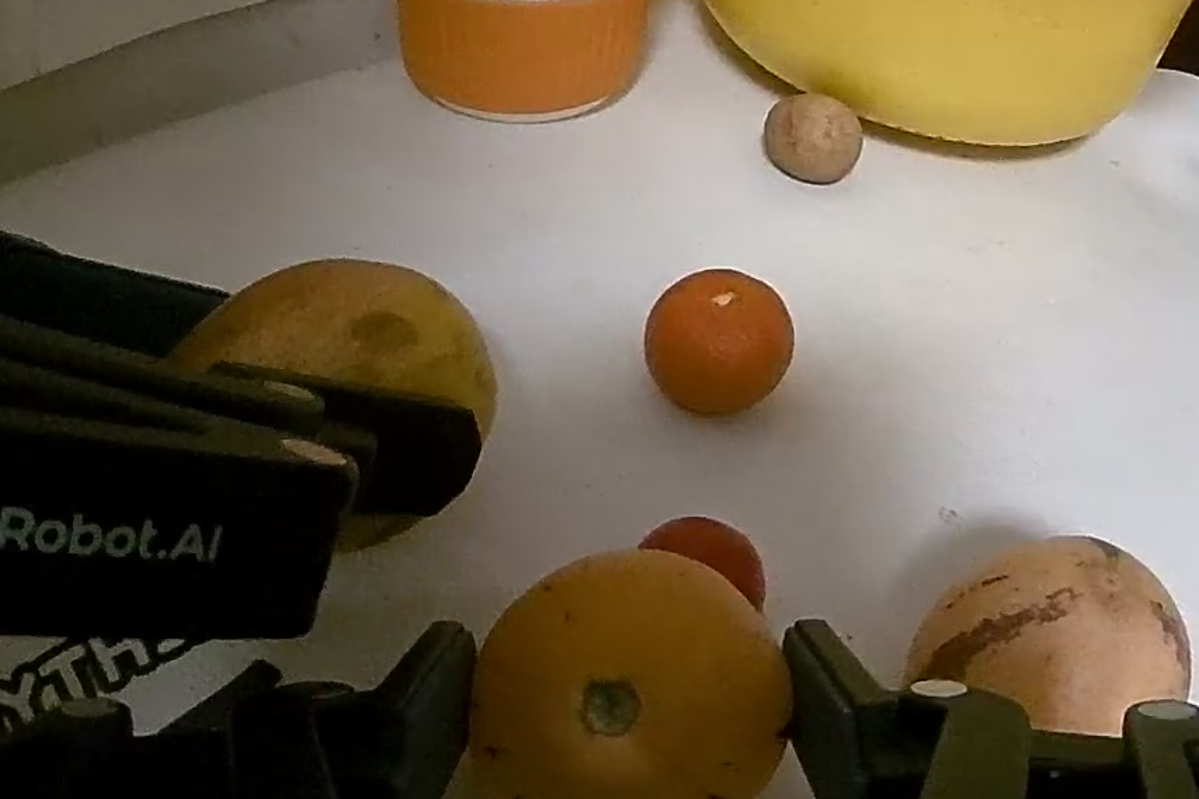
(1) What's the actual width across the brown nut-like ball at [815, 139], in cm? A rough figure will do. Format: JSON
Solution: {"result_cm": 3}
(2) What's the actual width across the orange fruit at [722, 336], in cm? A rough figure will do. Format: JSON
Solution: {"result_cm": 3}
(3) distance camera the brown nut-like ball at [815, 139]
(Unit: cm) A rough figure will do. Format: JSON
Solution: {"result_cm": 29}
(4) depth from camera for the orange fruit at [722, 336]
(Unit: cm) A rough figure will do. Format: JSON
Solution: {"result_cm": 22}
